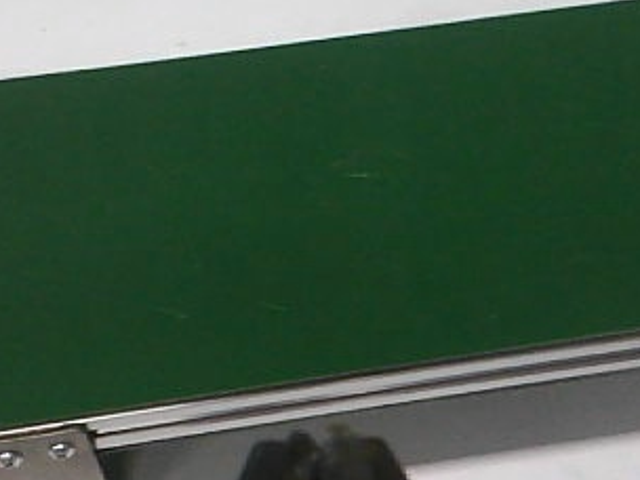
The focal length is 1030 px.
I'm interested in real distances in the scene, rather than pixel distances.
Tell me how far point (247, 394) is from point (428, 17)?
265 millimetres

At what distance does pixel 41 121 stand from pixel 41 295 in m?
0.078

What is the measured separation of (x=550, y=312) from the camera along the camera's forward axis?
325 mm

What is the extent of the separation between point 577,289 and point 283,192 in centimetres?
10.5

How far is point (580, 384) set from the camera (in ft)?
1.277

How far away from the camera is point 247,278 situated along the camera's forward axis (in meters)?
0.336

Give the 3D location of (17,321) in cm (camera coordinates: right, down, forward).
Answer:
(-9.6, 2.6, 32.8)

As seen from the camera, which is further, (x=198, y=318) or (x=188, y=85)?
(x=188, y=85)

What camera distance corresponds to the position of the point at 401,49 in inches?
15.71

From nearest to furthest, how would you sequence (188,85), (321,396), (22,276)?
(321,396) < (22,276) < (188,85)

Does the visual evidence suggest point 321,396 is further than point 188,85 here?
No

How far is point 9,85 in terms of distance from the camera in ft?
1.285

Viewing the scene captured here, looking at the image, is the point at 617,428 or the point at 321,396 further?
the point at 617,428

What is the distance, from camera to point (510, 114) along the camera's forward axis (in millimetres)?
378

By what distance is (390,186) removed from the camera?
0.359 meters

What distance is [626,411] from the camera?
0.382 metres

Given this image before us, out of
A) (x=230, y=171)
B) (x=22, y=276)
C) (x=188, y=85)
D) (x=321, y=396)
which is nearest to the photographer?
(x=321, y=396)

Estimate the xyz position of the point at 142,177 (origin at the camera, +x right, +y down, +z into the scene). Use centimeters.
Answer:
(-6.3, -2.2, 36.4)

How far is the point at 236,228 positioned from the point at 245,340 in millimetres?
45

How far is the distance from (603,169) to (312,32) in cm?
19.3

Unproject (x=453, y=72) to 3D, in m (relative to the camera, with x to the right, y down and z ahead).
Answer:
(0.050, -0.063, 0.391)

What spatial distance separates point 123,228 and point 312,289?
0.070 meters

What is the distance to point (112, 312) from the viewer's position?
0.330m
